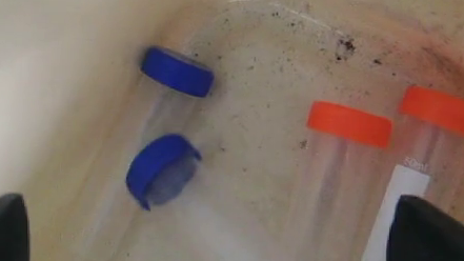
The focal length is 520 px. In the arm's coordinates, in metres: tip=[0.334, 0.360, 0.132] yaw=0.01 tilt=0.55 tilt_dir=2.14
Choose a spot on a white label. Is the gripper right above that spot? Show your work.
White label: pixel (385, 221)
Where the gripper would land: (291, 192)
Error right in the picture ≈ 0.038 m
Error up in the picture ≈ 0.005 m (measured in the arm's xy plane; from this camera angle, the point appears below the landing spot)
Picture right, in the arm's axes = (cos(yaw), sin(yaw)) = (cos(0.01), sin(0.01)) = (1.000, 0.010)
Picture up, in the arm's axes = (-sin(yaw), cos(yaw)) = (-0.010, 1.000)
Move = error right × picture right + error up × picture up = 0.038 × (1.000, 0.010) + 0.005 × (-0.010, 1.000) = (0.038, 0.005) m
New position = tip + move = (0.334, 0.360) + (0.038, 0.005) = (0.372, 0.365) m
Distance to move = √(0.038² + 0.005²) = 0.038 m
Lined up (within 0.02 m)? 0.038 ≥ 0.02, so no
